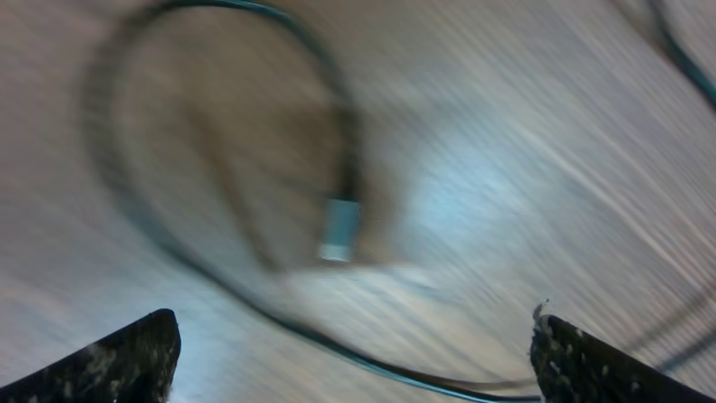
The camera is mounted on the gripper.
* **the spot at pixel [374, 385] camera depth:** 18.7 cm
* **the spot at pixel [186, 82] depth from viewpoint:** 14.6 cm
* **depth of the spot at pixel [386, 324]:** 17.9 cm
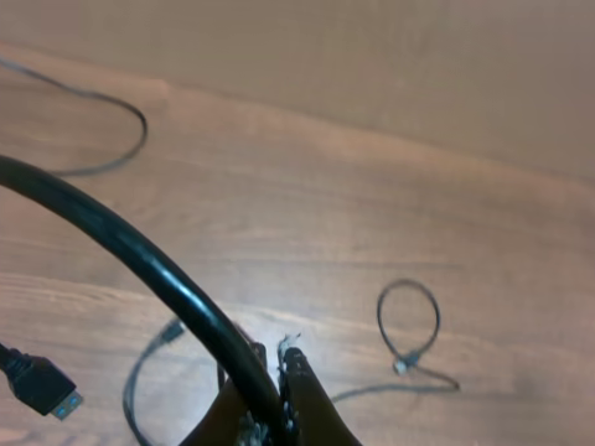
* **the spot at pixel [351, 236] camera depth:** 62.9 cm
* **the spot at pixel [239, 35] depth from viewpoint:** 60.8 cm
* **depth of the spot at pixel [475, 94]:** 69.4 cm
